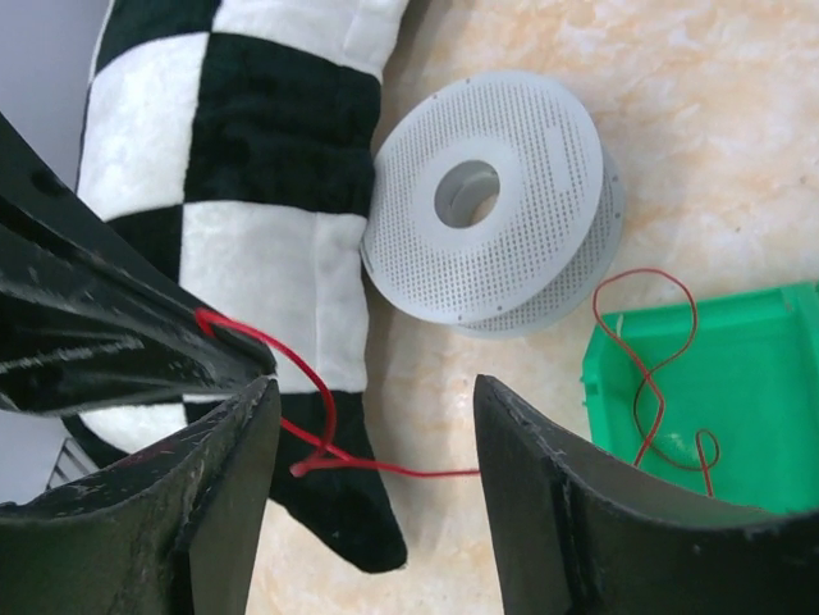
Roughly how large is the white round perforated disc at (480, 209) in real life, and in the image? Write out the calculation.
Physical span ≈ 19.6 cm
Opposite edges: (456, 324), (510, 72)
Apparent span = √((510 − 456)² + (324 − 72)²) = 258 px
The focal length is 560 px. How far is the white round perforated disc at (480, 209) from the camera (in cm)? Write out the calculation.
Depth = focal length × physical span / apparent span = 560 × 19.6 / 258 = 42.5 cm
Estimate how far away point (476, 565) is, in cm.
41.6
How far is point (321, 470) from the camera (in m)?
0.397
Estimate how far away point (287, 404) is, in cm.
39.9
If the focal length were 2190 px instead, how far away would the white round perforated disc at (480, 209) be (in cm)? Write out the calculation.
Depth = focal length × physical span / apparent span = 2190 × 19.6 / 258 = 166.4 cm
